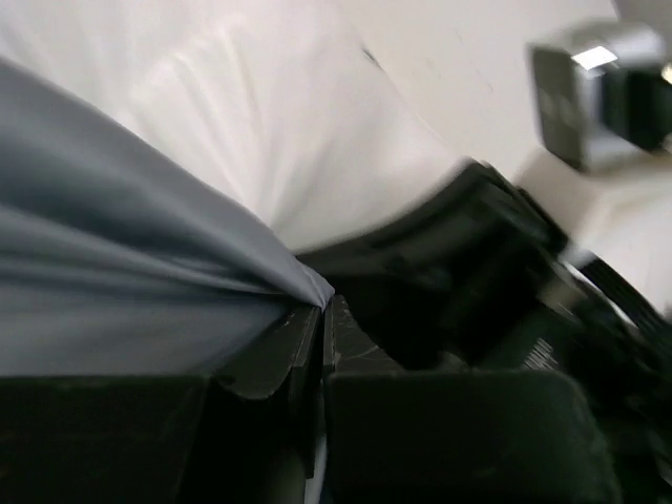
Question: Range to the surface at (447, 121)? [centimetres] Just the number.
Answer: 38.5

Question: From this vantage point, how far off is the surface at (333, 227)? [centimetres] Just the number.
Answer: 35.8

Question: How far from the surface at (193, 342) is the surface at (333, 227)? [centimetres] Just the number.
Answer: 20.4

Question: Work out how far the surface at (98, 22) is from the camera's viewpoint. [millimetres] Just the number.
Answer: 304

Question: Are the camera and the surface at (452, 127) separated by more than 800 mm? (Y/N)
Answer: N

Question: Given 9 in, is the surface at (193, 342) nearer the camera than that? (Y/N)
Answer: Y

